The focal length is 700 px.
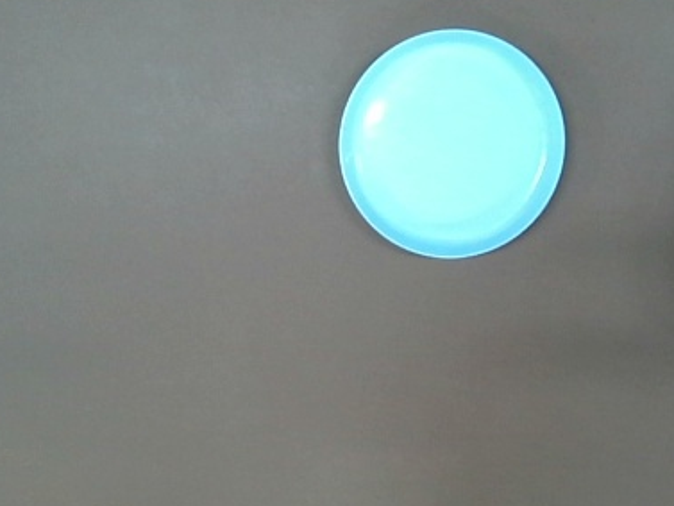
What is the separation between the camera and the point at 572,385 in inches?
23.89

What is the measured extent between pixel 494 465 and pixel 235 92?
1.345ft

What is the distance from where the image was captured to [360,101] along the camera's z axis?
585mm

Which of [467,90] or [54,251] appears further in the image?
[54,251]

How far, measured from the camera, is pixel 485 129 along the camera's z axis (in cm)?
57.9

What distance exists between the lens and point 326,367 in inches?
25.10

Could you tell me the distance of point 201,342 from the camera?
2.137 feet

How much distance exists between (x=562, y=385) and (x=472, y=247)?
15.2cm

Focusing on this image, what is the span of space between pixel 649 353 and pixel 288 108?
38.3 centimetres

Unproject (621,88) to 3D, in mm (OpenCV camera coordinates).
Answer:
(235, -136, 565)

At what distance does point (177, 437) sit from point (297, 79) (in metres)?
0.353

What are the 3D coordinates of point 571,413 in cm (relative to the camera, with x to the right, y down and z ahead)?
(21.3, 14.7, 61.1)

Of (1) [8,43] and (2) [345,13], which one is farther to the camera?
(1) [8,43]

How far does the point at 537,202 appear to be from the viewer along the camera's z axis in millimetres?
575

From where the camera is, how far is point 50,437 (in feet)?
2.260

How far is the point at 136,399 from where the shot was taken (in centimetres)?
67.0

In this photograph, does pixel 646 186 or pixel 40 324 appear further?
pixel 40 324

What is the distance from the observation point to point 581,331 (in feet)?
1.964

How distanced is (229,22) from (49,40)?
16.2 centimetres

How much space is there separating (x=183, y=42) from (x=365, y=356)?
317 mm

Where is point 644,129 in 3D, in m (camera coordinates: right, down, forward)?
(0.256, -0.103, 0.567)
